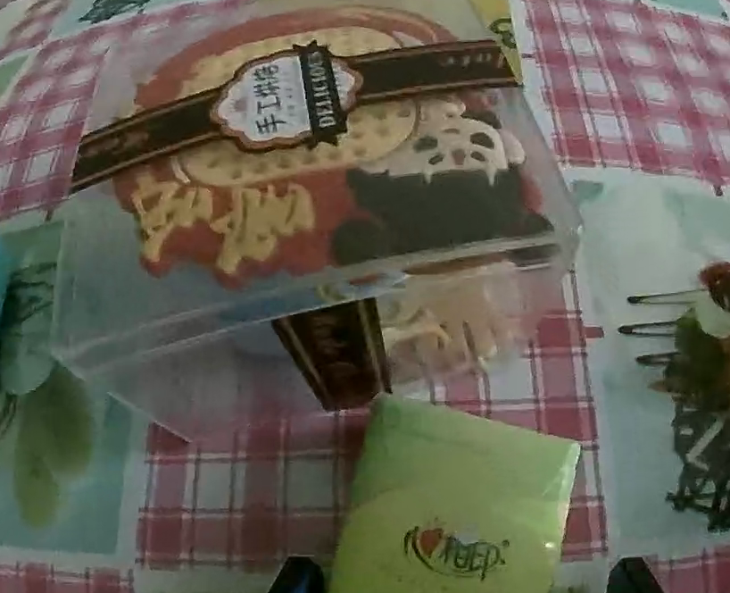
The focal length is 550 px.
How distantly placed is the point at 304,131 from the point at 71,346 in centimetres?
5.6

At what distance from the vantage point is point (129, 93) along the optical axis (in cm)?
11.6

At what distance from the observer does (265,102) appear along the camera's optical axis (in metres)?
0.104

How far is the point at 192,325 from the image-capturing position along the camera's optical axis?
0.089 meters

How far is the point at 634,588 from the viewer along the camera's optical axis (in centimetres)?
8.3

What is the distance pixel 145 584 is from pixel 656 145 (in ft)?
0.697

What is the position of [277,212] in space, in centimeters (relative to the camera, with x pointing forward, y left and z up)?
(9.4, 1.5, 1.5)

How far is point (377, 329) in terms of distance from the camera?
10.1cm

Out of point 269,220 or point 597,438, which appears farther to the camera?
point 597,438

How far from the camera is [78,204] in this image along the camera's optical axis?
0.100 m

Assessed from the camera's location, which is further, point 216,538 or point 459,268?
point 216,538

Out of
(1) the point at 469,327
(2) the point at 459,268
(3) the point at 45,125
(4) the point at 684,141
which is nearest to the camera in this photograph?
(2) the point at 459,268

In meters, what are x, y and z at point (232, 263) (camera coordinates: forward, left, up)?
(0.092, 0.023, 0.006)

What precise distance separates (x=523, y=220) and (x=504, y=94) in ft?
0.103

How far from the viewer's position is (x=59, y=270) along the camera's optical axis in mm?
93

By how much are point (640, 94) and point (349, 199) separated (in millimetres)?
155

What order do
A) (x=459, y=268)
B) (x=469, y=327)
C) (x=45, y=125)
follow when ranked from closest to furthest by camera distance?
(x=459, y=268)
(x=469, y=327)
(x=45, y=125)

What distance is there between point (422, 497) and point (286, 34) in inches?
4.23

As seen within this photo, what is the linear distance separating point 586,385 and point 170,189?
4.33 inches

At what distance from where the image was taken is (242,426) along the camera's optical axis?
0.444 ft

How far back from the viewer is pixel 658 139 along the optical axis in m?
0.175

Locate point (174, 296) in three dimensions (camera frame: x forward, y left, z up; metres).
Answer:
(0.091, 0.033, 0.001)

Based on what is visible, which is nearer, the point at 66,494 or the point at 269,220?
the point at 269,220
